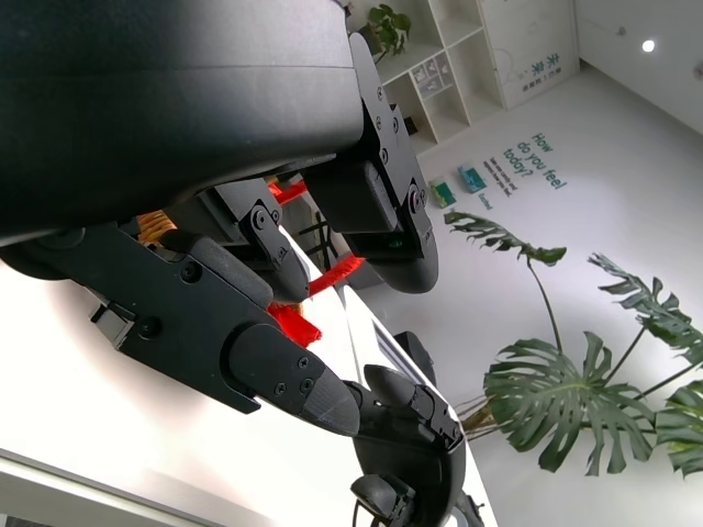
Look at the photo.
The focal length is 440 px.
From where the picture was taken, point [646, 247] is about 274 centimeters away.
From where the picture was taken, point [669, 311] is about 177 centimeters away.
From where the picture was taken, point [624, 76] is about 331 centimeters away.
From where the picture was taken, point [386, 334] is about 107 centimeters away.
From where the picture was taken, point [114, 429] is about 28 centimeters away.
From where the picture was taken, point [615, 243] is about 284 centimeters away.
